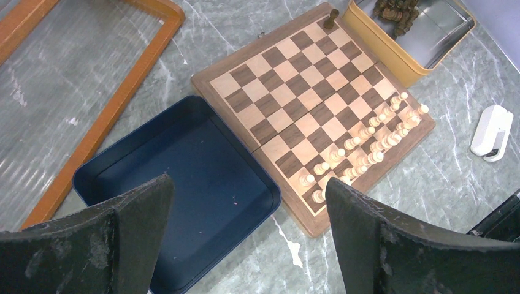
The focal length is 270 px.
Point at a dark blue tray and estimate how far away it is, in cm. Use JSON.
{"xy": [184, 145], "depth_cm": 38.1}
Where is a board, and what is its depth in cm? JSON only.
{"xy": [297, 91], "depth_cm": 40.9}
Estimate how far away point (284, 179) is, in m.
0.37
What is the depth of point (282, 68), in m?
0.42
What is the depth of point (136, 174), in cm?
35.9
